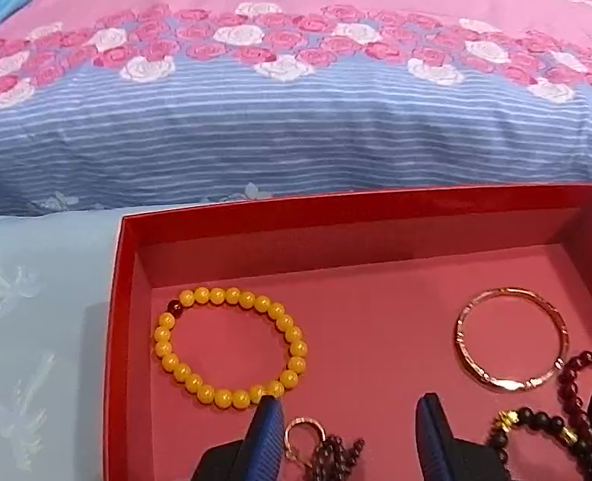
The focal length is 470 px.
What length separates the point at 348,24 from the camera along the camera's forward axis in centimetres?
34.8

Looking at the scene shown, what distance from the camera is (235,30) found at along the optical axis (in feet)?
1.090

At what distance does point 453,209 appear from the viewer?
8.25 inches

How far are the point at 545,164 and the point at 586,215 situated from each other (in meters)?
0.081

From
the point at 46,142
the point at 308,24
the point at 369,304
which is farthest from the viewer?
the point at 308,24

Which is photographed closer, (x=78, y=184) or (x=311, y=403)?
(x=311, y=403)

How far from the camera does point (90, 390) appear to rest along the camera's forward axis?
0.612ft

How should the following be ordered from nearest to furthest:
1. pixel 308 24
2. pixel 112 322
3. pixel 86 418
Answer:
1. pixel 112 322
2. pixel 86 418
3. pixel 308 24

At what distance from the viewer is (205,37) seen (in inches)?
12.70

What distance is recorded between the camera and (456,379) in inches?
7.45

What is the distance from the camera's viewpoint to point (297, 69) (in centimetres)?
29.1

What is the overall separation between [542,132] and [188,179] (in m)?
0.238

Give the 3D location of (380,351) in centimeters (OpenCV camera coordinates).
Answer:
(3.7, 4.8, 19.9)

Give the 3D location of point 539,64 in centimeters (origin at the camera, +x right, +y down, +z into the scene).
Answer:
(19.7, -15.2, 33.2)

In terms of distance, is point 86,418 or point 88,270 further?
point 88,270

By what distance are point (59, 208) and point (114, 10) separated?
0.650 ft

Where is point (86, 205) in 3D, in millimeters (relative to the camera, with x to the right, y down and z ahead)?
(-143, -26, 296)

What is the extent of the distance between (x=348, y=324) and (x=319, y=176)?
0.123 m

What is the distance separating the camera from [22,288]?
8.77 inches

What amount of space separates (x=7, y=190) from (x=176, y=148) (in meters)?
0.132

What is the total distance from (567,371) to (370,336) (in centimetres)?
9.6

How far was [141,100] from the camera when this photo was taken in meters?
0.272

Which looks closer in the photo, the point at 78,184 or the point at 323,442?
the point at 323,442
